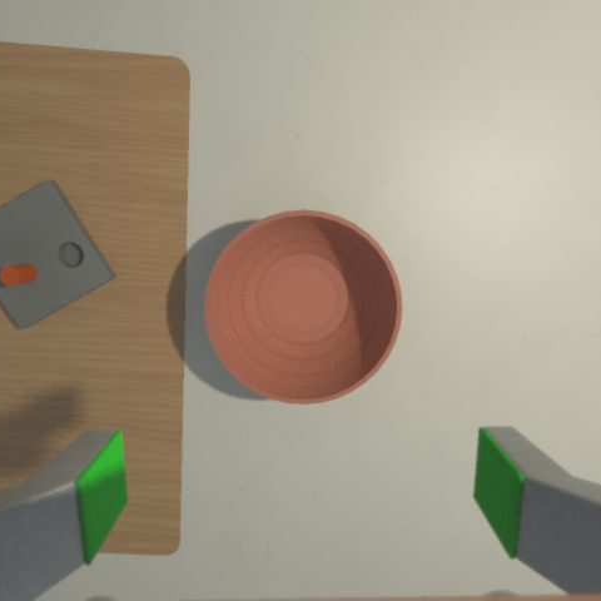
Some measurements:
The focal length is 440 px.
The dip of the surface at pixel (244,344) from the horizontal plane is 59 degrees.
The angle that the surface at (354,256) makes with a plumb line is 35 degrees.
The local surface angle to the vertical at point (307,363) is 39 degrees.
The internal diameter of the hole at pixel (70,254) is 1.6 cm.
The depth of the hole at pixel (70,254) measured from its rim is 0.7 cm.
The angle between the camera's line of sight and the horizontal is 80 degrees.
